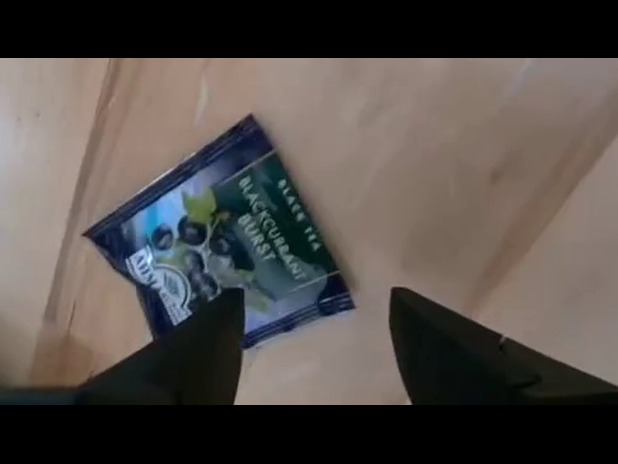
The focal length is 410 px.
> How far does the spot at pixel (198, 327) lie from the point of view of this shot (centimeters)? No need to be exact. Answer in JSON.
{"value_cm": 8}
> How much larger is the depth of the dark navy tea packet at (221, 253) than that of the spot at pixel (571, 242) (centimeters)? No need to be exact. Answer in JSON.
{"value_cm": 2}
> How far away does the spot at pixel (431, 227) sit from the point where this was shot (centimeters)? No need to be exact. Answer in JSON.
{"value_cm": 12}
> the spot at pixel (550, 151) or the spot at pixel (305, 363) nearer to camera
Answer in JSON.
{"value": "spot at pixel (550, 151)"}
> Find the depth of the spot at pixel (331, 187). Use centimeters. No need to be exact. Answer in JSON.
{"value_cm": 12}
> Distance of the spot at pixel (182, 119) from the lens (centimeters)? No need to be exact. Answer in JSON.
{"value_cm": 13}
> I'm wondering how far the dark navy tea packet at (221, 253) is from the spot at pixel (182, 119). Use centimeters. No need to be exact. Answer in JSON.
{"value_cm": 4}
